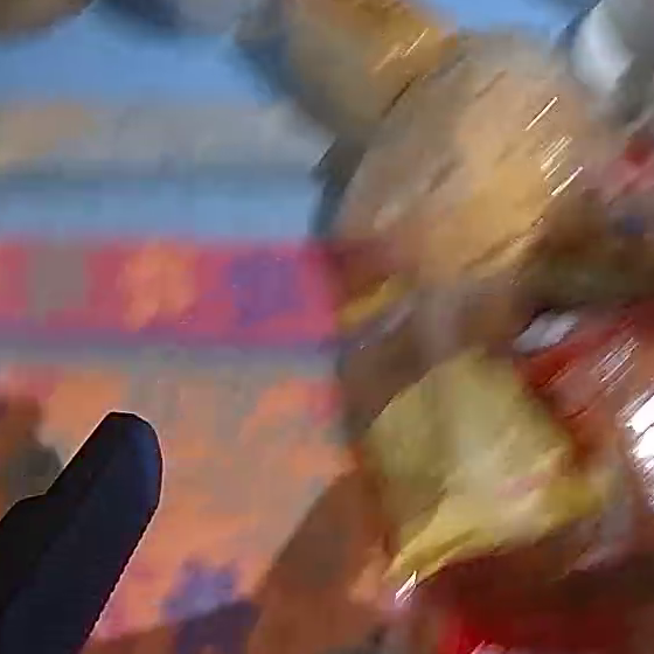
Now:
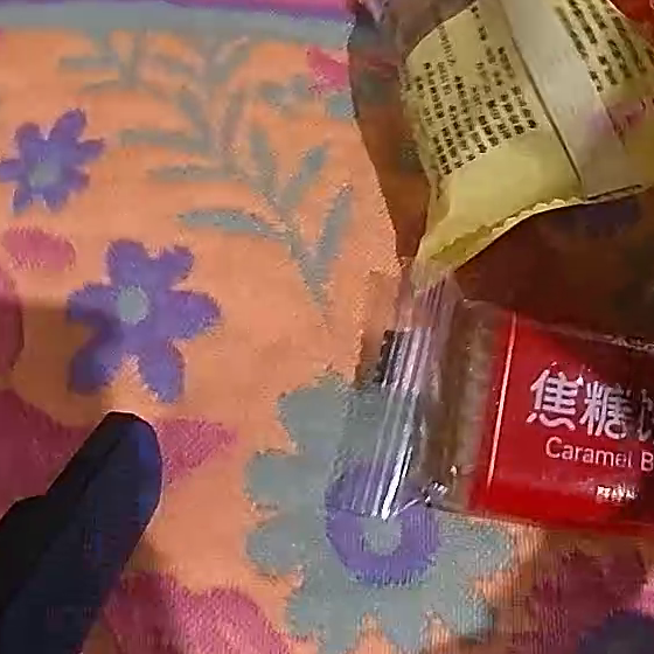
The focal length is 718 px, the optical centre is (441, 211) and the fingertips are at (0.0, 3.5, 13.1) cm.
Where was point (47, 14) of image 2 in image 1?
[90, 359]
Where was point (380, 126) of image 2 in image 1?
[365, 455]
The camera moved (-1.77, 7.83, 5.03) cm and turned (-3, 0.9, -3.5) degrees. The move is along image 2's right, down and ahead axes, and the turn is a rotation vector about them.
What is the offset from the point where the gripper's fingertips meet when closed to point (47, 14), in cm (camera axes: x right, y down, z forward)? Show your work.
Match in image 1: (90, 359)
Lens distortion: too large to triangulate
Depth ≈ 15.5 cm
Right of the camera ≈ -9.8 cm
Down from the camera ≈ -4.9 cm
From the fingertips = (right, down, depth) - fingertips = (-9.8, -4.9, 15.5) - (0.0, 3.5, 13.1) = (-9.8, -8.4, 2.4) cm
Would the fingertips close on that exact spot? no
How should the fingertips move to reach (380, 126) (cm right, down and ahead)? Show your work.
Match in image 1: (365, 455)
Lens distortion: small
Corrected for the turn = (365, 455) rotated by (3, -0.9, 3.5) degrees = (341, 409)
Shift in y = 409 - 126 = 283 px
Pixels from centre = 409 - 211 = 198 px
Depth = (focal length × move down - pixels from centre × move ahead) / shift = (718 × 7.83 - 198 × 5.03) / 283 = (5621.94 - 995.94) / 283 = 4626 / 283 = 16.3 cm
Right of the camera = (x - centre x) × depth / focal length = (380 - 441) × 16.3 / 718 = -1.4 cm
Down from the camera = (y - centre y) × depth / focal length = (126 - 211) × 16.3 / 718 = -1.9 cm
From the fingertips = (right, down, depth) - fingertips = (-1.4, -1.9, 16.3) - (0.0, 3.5, 13.1) = (-1.4, -5.4, 3.2) cm
Would the fingertips close on that exact spot? no
